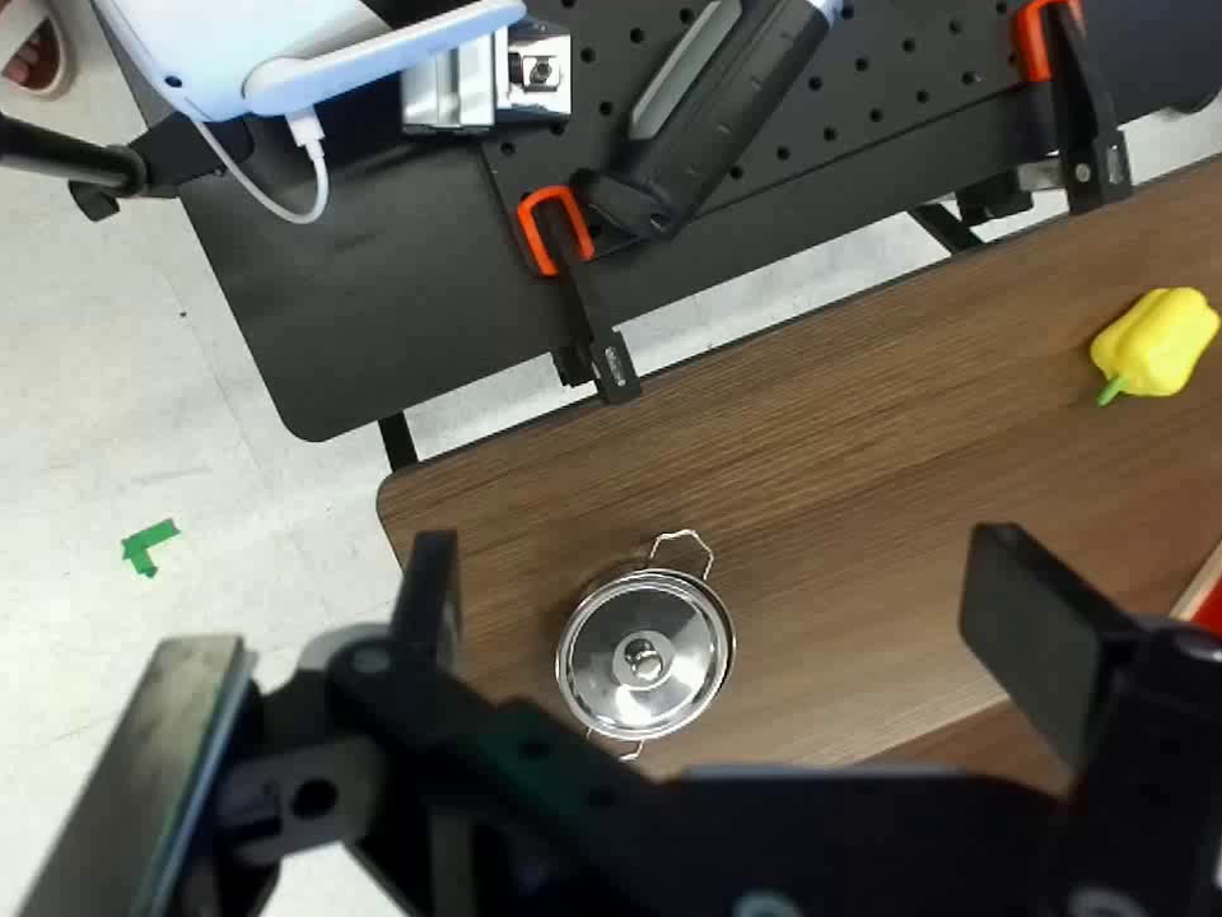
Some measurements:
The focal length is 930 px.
When the lid is spotted after the lobed yellow pepper at (1150, 345) during a straight side-to-side glance across the photo, toward which side, right or left, is the glance moving?
A) left
B) right
Answer: A
If a vertical line swept across the image from right to left, which would it hit last: the lobed yellow pepper at (1150, 345) or the lid?
A) the lid
B) the lobed yellow pepper
Answer: A
